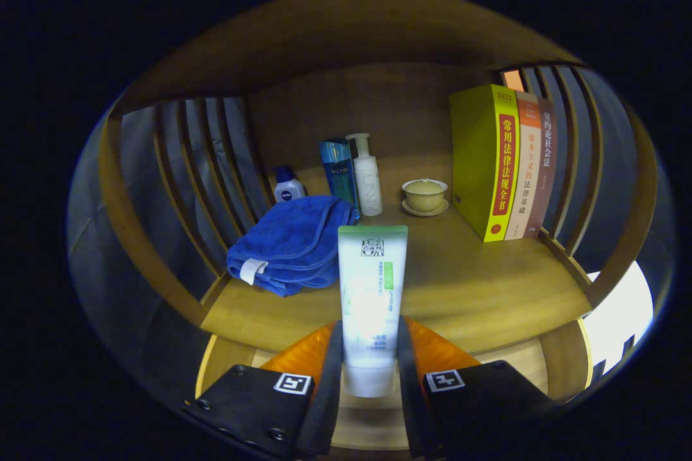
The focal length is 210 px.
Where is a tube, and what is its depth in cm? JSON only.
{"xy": [371, 301], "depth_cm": 11.4}
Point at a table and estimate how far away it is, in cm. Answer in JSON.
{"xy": [467, 282], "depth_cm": 23.2}
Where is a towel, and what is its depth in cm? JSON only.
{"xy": [291, 243], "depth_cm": 24.8}
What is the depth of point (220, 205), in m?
0.273
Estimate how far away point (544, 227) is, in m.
0.263
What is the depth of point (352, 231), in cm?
11.3
